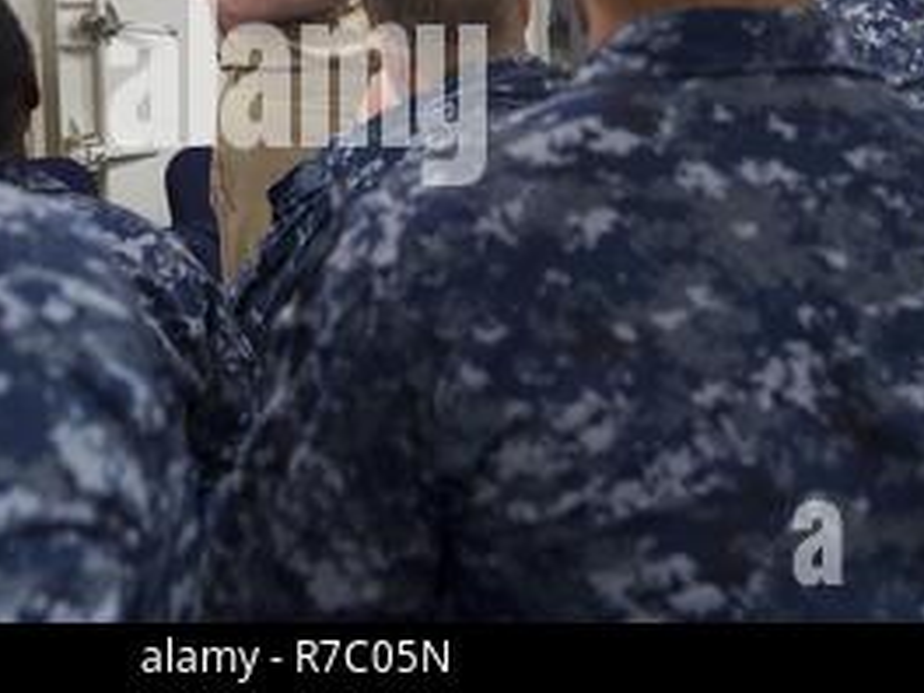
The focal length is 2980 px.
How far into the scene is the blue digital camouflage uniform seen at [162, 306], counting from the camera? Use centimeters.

252.4 cm.

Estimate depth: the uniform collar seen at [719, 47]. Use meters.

2.036 m.

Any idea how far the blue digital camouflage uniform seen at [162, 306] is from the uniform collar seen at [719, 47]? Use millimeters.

665 mm.

